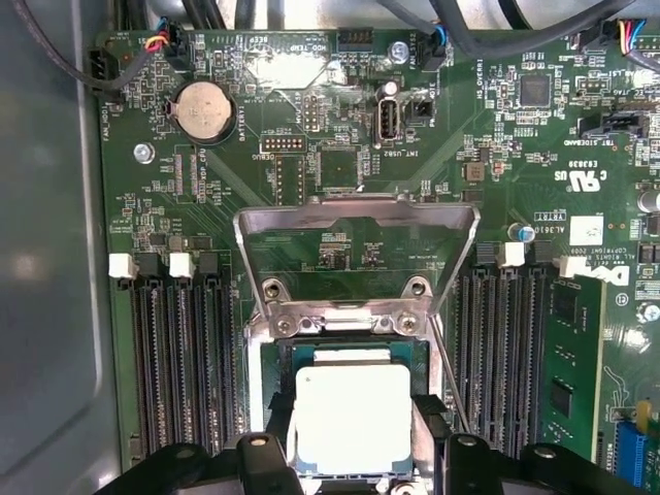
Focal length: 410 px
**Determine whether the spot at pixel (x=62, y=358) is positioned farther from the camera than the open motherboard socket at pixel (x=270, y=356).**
nope

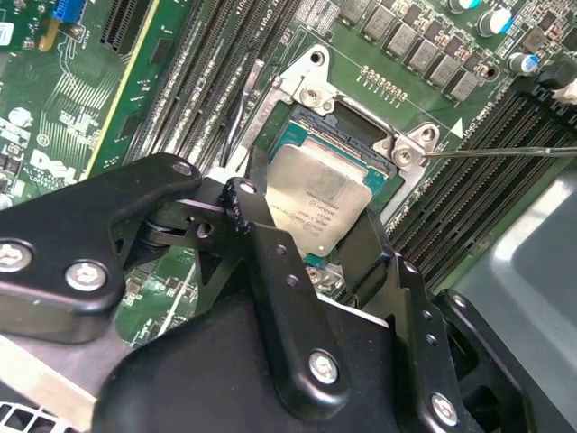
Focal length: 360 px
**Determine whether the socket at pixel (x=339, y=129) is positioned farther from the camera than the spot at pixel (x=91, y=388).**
yep

